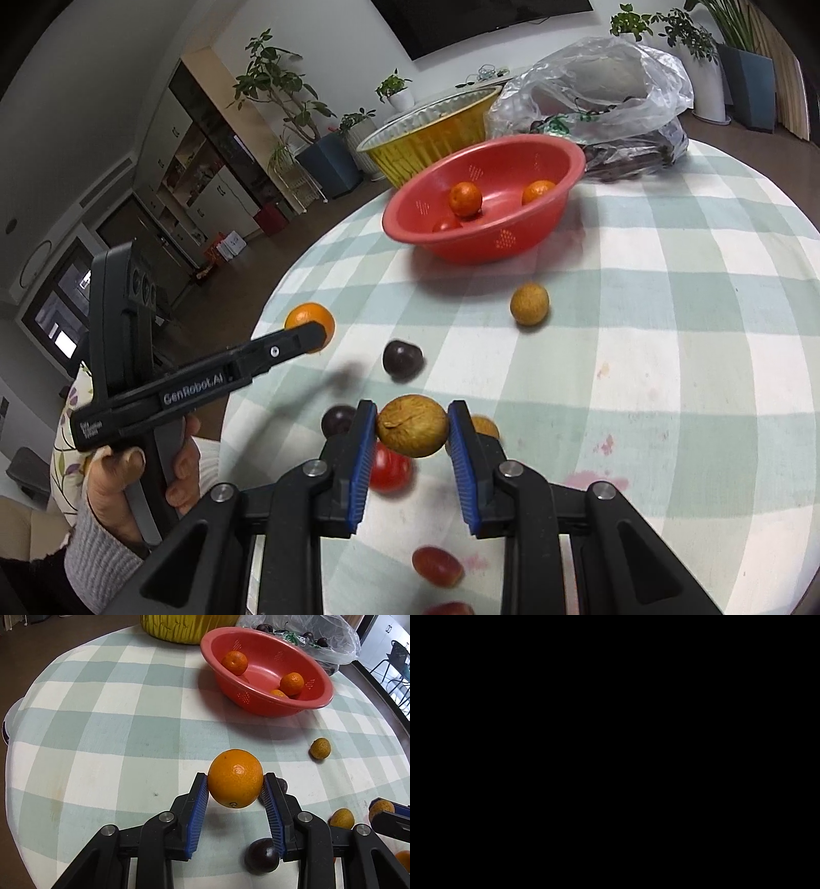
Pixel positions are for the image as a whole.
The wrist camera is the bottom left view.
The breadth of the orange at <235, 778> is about 0.034 m.
